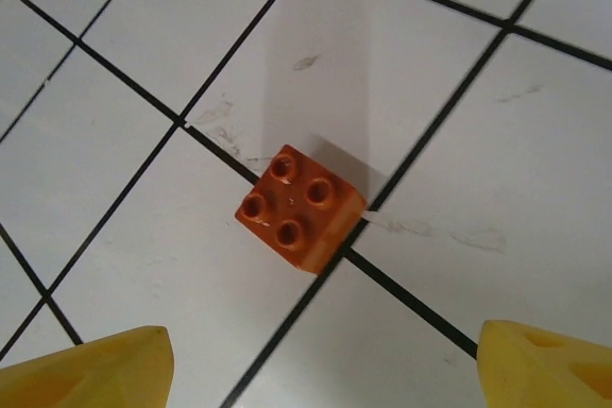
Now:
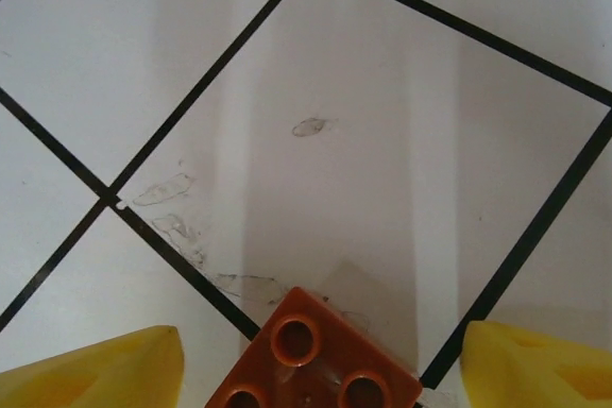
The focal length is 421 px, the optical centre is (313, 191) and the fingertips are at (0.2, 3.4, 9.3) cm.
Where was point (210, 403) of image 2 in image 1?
[238, 210]
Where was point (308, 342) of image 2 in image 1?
[291, 169]
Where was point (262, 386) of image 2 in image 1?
[265, 193]
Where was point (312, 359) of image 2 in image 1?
[293, 179]
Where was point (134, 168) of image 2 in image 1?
[194, 101]
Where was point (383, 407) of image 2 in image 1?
[328, 193]
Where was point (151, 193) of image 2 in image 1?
[205, 116]
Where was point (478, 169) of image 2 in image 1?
[411, 76]
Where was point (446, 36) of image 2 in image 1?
out of view
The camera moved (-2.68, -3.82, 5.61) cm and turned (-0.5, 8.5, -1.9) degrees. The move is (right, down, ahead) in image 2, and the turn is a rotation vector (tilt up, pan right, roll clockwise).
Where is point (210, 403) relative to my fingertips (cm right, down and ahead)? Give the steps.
In image 1: (238, 210)
Lens distortion: small
With the camera's turn undone = (238, 210) rotated by (0.5, -8.5, 1.9) degrees = (171, 203)
Parallax in y = 203 - 403 = -200 px
Pixels from centre = 203 - 191 = 12 px
Depth = (focal length · move down - pixels from centre · move ahead) / parallax = (421 · (-3.82) - 12 · 5.61) / (-200) = (-1608.22 - 67.32) / (-200) = -1675.54 / (-200) = 8.4 cm
Right of the camera = (x - centre x) · depth / focal length = (210 - 313) · 8.4 / 421 = -2.1 cm
Down from the camera = (y - centre y) · depth / focal length = (403 - 191) · 8.4 / 421 = 4.2 cm
Offset = (right, down, depth) - fingertips = (-2.1, 4.2, 8.4) - (0.2, 3.4, 9.3) = (-2.3, 0.8, -0.9) cm
Would closing now pinch that exact spot? maybe
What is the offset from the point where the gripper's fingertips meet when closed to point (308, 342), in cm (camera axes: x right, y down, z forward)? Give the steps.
In image 1: (291, 169)
Lens distortion: small
With the camera's turn undone = (291, 169) rotated by (0.5, -8.5, 1.9) degrees = (228, 163)
Parallax in y = 163 - 342 = -179 px
Pixels from centre = 163 - 191 = -28 px
Depth = (focal length · move down - pixels from centre · move ahead) / parallax = (421 · (-3.82) - (-28) · 5.61) / (-179) = (-1608.22 - (-157.08)) / (-179) = -1451.14 / (-179) = 8.1 cm
Right of the camera = (x - centre x) · depth / focal length = (308 - 313) · 8.1 / 421 = -0.1 cm
Down from the camera = (y - centre y) · depth / focal length = (342 - 191) · 8.1 / 421 = 2.9 cm
Offset = (right, down, depth) - fingertips = (-0.1, 2.9, 8.1) - (0.2, 3.4, 9.3) = (-0.3, -0.5, -1.2) cm
Would closing now pinch that exact spot? maybe
